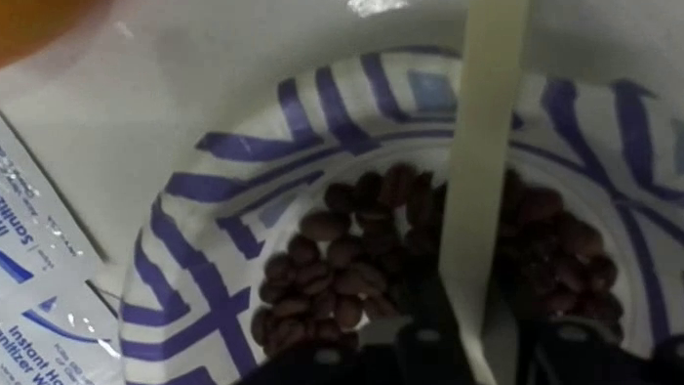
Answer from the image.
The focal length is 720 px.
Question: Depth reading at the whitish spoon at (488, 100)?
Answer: 5.7 inches

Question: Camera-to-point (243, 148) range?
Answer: 6.2 inches

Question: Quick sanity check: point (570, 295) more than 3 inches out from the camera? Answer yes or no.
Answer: yes

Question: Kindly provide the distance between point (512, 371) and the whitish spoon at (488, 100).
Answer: 2.1 inches

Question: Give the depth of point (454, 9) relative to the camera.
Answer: 6.5 inches

